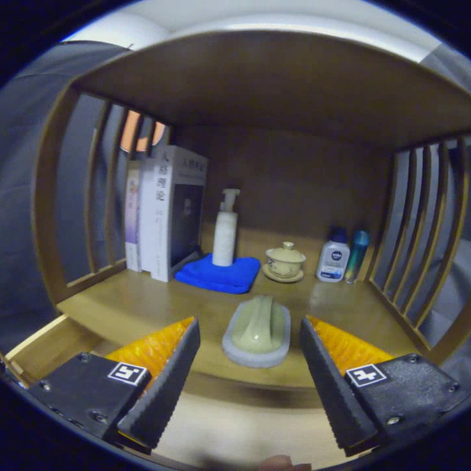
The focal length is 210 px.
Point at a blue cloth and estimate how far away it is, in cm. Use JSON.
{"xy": [201, 273], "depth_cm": 36.7}
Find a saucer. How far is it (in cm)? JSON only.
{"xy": [265, 269], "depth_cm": 44.0}
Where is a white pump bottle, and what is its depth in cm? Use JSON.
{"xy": [227, 216], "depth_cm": 43.3}
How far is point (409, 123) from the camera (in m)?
0.199
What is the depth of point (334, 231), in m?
0.436
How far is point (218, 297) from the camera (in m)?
0.333
